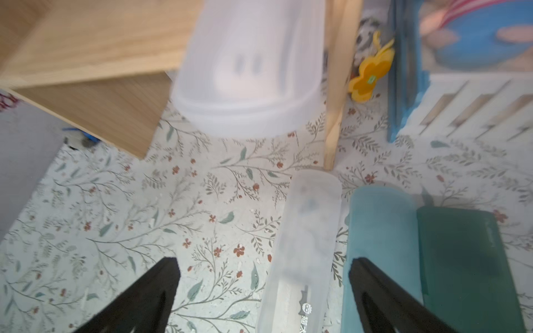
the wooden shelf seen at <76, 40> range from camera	193 mm
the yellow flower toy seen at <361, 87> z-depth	304 mm
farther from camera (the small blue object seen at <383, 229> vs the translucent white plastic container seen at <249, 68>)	The small blue object
